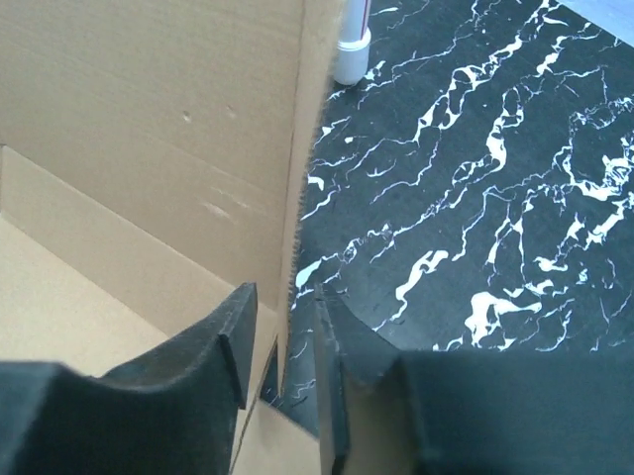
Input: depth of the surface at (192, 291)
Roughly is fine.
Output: 28 cm
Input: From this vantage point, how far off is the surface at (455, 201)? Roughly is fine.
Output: 34 cm
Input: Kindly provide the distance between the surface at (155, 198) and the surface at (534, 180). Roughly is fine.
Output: 29 cm
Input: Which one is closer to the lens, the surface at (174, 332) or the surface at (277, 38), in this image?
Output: the surface at (277, 38)
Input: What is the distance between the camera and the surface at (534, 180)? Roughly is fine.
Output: 35 cm
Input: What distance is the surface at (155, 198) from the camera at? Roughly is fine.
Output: 24 cm
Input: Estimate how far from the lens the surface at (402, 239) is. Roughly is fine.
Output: 33 cm
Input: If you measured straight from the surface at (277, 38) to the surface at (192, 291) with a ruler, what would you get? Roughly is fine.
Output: 18 cm
